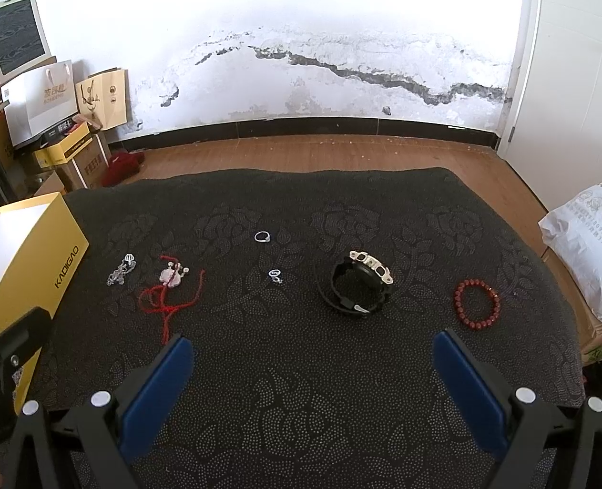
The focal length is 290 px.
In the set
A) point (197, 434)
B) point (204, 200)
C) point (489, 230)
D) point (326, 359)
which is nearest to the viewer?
point (197, 434)

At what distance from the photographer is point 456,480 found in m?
0.158

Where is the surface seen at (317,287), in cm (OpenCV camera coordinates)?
(1.7, 4.7, 31.4)

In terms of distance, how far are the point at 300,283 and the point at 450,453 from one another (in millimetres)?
233

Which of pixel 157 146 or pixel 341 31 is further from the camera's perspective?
pixel 157 146

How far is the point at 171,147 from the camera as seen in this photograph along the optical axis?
1572mm

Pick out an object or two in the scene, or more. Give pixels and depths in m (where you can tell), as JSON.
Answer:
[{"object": "white door", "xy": [599, 61]}, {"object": "watch", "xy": [359, 287], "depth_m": 0.296}]

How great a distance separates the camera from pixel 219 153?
146.1cm

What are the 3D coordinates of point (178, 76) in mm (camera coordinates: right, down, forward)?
(-670, -908, 1284)

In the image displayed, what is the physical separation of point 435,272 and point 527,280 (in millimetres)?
141

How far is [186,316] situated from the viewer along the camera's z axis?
0.957 feet

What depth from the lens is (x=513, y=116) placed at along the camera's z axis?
1226mm

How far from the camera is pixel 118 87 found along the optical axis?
1.202 metres

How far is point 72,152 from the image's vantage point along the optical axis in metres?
1.051

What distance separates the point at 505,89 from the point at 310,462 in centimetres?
193.0

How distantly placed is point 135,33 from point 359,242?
5.389ft

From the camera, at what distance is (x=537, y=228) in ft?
3.258

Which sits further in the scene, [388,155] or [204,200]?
[388,155]
